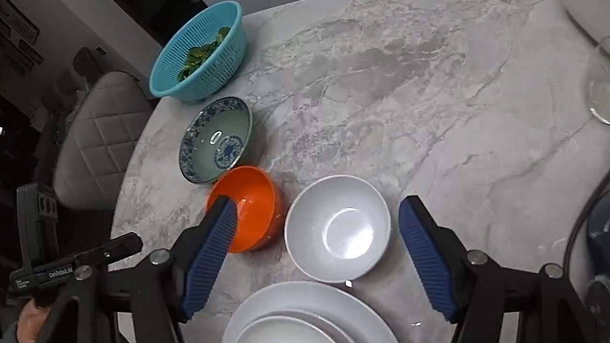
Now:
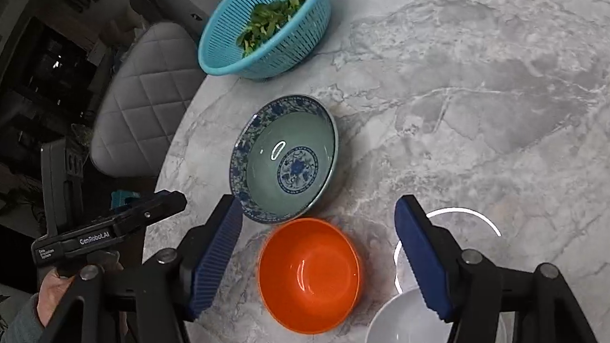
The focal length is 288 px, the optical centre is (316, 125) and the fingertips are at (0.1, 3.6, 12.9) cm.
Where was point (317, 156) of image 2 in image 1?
[242, 140]
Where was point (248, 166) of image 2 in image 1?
[192, 154]
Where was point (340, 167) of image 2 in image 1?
[258, 142]
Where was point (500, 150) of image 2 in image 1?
[365, 104]
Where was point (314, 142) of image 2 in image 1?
[239, 131]
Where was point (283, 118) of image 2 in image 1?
[215, 117]
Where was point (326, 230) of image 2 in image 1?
[250, 175]
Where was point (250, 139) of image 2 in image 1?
[193, 136]
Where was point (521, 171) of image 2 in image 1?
[382, 112]
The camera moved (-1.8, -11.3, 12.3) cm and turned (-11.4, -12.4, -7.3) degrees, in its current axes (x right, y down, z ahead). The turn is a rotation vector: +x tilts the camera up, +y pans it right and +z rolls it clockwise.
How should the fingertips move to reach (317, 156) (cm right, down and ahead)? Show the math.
In image 1: (242, 140)
Lens distortion: small
With the camera's turn undone = (242, 140) rotated by (11.4, 12.4, 7.3) degrees = (308, 77)
Disparity in y = 77 - 156 = -79 px
Pixels from centre = 77 - 125 = -48 px
Depth = (focal length * move down - pixels from centre * move ahead) / disparity = (288 * (-11.3) - (-48) * 12.3) / (-79) = (-3254.4 - (-590.4)) / (-79) = -2664 / (-79) = 33.7 cm
Right of the camera = (x - centre x) * depth / focal length = (317 - 316) * 33.7 / 288 = 0.1 cm
Down from the camera = (y - centre y) * depth / focal length = (156 - 125) * 33.7 / 288 = 3.6 cm
From the fingertips = (right, down, depth) - fingertips = (0.1, 3.6, 33.7) - (0.1, 3.6, 12.9) = (0.0, 0.0, 20.8) cm
If I closed now, would that point be between the fingertips? no
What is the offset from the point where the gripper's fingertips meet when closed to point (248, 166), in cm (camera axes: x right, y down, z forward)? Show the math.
In image 1: (192, 154)
Lens distortion: small
With the camera's turn undone = (192, 154) rotated by (11.4, 12.4, 7.3) degrees = (261, 85)
Disparity in y = 85 - 166 = -81 px
Pixels from centre = 85 - 125 = -40 px
Depth = (focal length * move down - pixels from centre * move ahead) / disparity = (288 * (-11.3) - (-40) * 12.3) / (-81) = (-3254.4 - (-492)) / (-81) = -2762.4 / (-81) = 34.1 cm
Right of the camera ~ -8.4 cm
Down from the camera ~ 5.0 cm
From the fingertips = (right, down, depth) - fingertips = (-8.4, 5.0, 34.1) - (0.1, 3.6, 12.9) = (-8.5, 1.4, 21.2) cm
If I closed now, would that point be between the fingertips? no
